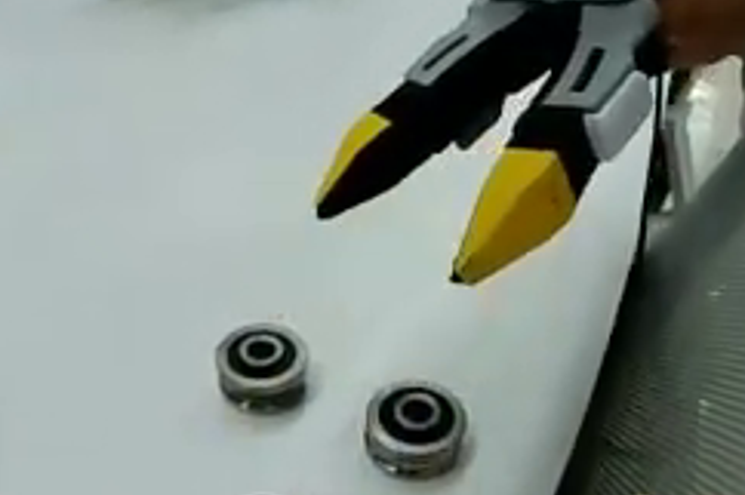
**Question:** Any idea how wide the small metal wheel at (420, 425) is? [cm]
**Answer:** 4.2 cm.

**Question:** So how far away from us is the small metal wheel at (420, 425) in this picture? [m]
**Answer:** 0.259 m.

